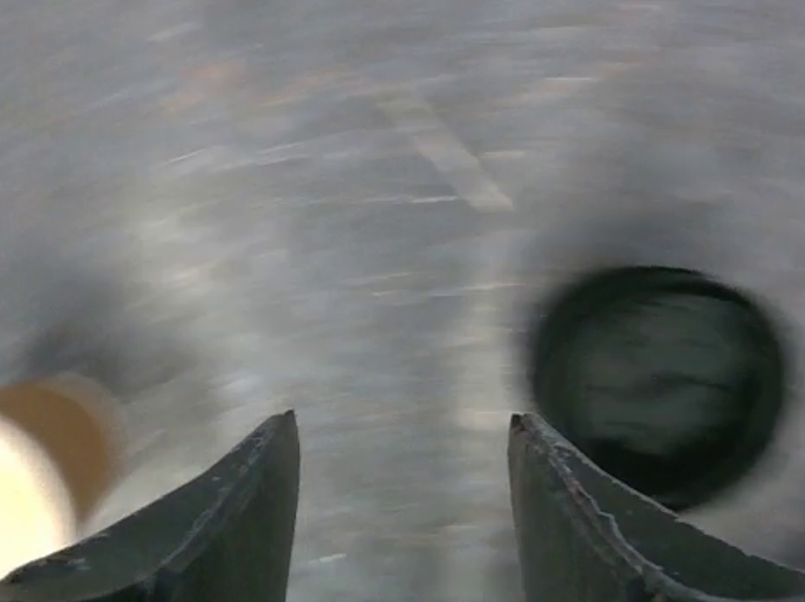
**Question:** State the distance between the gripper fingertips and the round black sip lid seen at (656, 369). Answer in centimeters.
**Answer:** roughly 16.3 cm

